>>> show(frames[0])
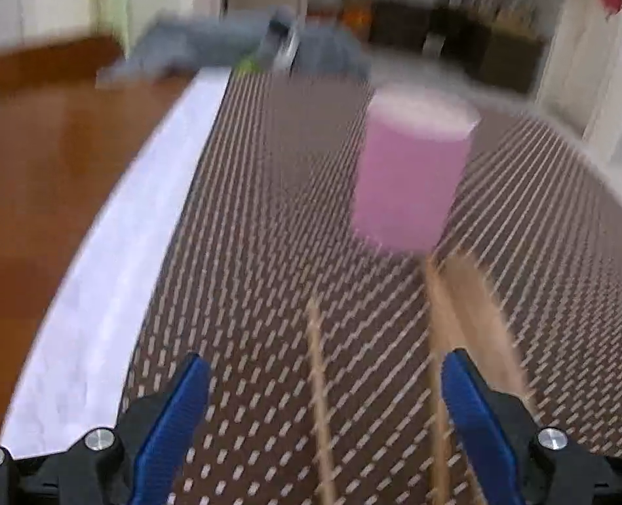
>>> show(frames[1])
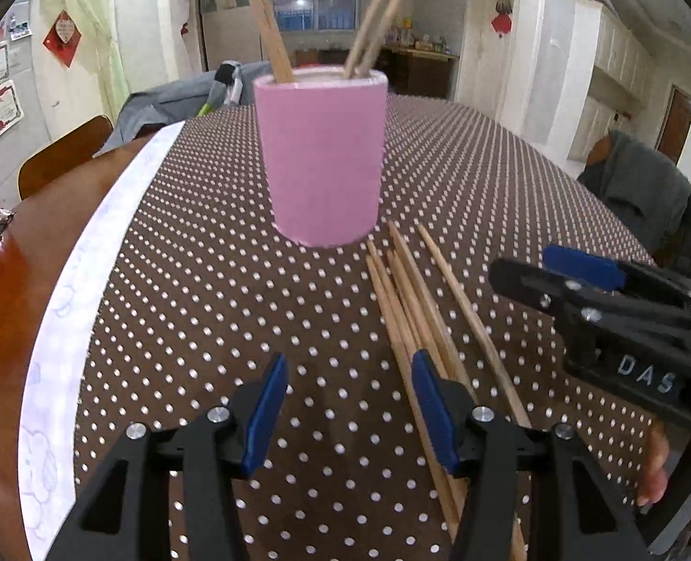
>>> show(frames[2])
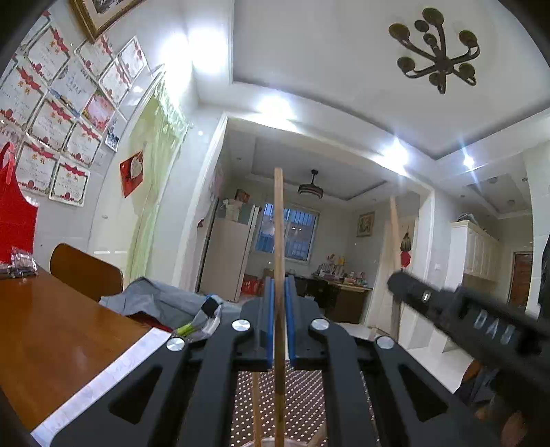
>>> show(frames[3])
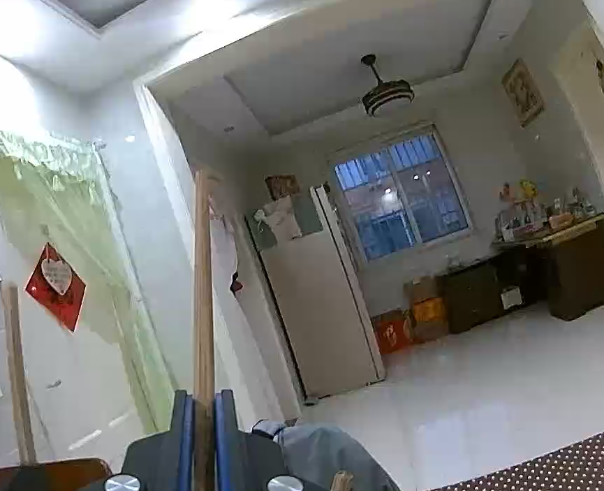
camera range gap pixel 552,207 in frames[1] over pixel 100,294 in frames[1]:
9.0 cm
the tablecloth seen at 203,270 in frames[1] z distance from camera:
17.9 cm
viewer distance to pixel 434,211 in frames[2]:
245.5 cm
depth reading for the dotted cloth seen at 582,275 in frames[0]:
31.9 cm
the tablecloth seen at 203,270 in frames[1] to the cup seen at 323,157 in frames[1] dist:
10.8 cm
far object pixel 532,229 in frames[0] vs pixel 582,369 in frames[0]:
pixel 532,229 in frames[0]
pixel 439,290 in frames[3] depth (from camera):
432.6 cm
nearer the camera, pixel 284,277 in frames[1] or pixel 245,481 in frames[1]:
pixel 245,481 in frames[1]
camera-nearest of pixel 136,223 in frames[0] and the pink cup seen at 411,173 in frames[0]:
the pink cup seen at 411,173 in frames[0]
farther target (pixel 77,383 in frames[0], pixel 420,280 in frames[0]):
pixel 420,280 in frames[0]
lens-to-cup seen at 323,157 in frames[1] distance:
14.6 cm
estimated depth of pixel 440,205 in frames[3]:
449.1 cm
